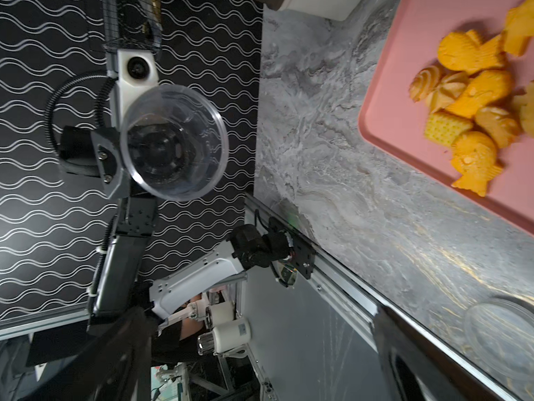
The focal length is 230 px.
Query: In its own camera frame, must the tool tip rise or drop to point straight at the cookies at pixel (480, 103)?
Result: Up.
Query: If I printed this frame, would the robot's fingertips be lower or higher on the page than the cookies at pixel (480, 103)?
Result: Lower.
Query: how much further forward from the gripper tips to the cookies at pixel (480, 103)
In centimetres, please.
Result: ~17.9 cm.
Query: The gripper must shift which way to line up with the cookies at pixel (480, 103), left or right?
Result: Right.
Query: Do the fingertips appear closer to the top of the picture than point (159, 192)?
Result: No.
